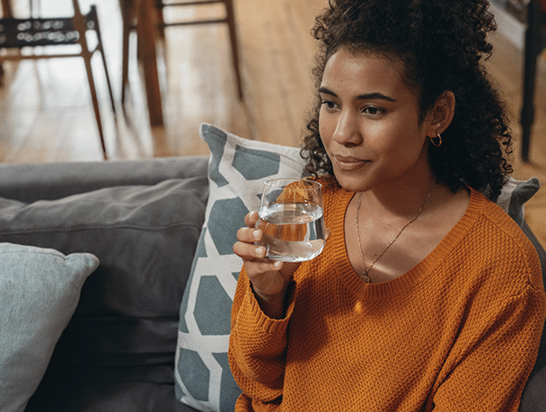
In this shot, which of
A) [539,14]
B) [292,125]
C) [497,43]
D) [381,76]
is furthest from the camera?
[497,43]

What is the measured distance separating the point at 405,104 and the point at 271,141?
2350 millimetres

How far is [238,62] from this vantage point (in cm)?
382

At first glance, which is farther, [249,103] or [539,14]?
[249,103]

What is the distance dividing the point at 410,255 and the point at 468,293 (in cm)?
12

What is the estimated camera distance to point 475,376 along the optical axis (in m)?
0.94

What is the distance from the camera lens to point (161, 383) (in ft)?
4.67

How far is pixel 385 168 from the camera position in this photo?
38.6 inches

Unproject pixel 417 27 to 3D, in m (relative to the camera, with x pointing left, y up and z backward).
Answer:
(-0.19, 0.23, -0.95)

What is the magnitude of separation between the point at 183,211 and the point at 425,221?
520 mm

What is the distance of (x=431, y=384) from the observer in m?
0.99

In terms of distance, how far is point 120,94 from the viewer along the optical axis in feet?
12.8

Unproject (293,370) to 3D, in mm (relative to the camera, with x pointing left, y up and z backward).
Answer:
(-30, -244, -1081)

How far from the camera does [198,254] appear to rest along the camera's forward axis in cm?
134

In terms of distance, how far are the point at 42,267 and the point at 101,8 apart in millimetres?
4674

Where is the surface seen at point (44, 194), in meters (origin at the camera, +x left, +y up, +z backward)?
(0.49, 0.02, -1.58)

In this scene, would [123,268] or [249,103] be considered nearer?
[123,268]

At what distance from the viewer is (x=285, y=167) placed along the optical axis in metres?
1.34

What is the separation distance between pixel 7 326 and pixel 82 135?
2.41 metres

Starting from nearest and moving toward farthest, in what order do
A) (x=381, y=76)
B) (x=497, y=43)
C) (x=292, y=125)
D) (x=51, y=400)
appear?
1. (x=381, y=76)
2. (x=51, y=400)
3. (x=292, y=125)
4. (x=497, y=43)

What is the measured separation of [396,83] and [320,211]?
0.67 feet

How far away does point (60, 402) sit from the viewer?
1.38 m

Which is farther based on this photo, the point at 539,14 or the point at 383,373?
the point at 539,14
